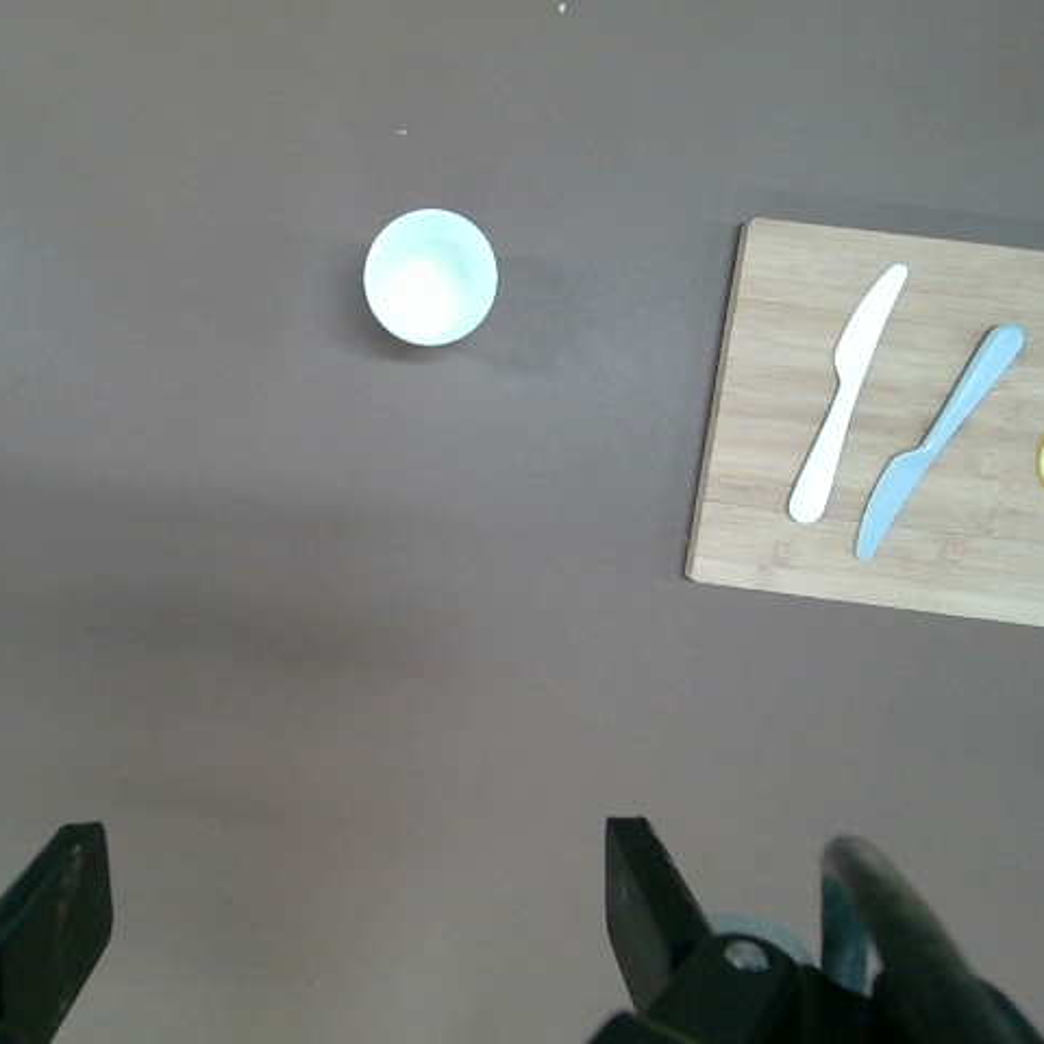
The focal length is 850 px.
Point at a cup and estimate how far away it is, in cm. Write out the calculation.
Pixel: (429, 270)
Edges: (430, 209), (430, 344)
Size in the image = 344 - 209 = 135 px
Actual size: about 7.6 cm
Distance from the camera = focal length * actual size / size in the image = 850 * 7.6 / 135 = 47.9 cm
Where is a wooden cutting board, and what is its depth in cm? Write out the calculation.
Pixel: (979, 544)
Edges: (893, 605), (939, 240)
Size in the image = sqrt((939 - 893)^2 + (605 - 240)^2) = 368 px
Actual size: about 23.7 cm
Distance from the camera = focal length * actual size / size in the image = 850 * 23.7 / 368 = 54.7 cm
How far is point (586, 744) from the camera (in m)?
0.59
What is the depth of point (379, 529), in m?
0.58
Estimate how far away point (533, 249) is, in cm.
55.7
